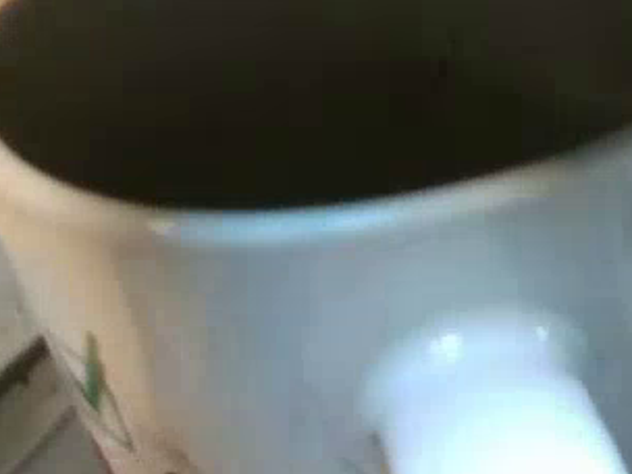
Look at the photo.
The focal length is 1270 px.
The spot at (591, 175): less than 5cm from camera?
nope
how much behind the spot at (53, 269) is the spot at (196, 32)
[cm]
That's about 4.4cm.
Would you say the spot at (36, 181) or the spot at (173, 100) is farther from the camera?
The spot at (173, 100), it's more distant.
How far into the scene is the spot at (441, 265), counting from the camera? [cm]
Depth: 9.9cm.
